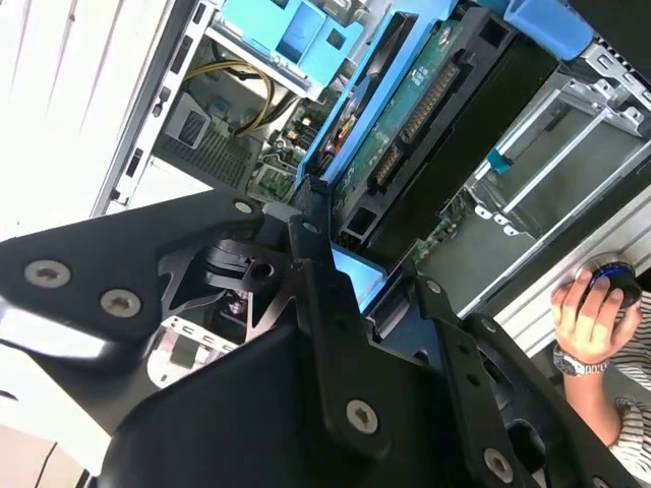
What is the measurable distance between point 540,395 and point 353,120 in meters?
0.124

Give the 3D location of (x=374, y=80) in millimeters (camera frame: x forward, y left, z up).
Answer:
(167, -21, 67)

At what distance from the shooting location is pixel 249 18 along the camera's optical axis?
0.838 feet

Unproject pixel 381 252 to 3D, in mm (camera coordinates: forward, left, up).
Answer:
(137, -20, -4)

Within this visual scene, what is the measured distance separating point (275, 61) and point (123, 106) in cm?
26.6

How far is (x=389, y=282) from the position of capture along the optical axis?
136 mm

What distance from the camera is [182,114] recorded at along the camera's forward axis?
0.302 metres

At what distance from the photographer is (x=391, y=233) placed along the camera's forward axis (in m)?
0.133

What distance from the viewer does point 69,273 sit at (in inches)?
2.65

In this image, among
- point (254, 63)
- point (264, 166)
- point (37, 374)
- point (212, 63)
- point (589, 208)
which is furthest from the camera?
point (264, 166)

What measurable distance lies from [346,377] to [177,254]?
4.5 cm

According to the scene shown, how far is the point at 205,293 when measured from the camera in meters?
0.103

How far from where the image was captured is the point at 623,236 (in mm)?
541

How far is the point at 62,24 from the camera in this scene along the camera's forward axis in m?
0.411

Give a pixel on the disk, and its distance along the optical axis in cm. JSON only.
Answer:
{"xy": [408, 111], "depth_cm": 11.9}

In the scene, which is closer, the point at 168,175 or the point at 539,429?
the point at 539,429

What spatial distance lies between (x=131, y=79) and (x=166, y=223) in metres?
0.430
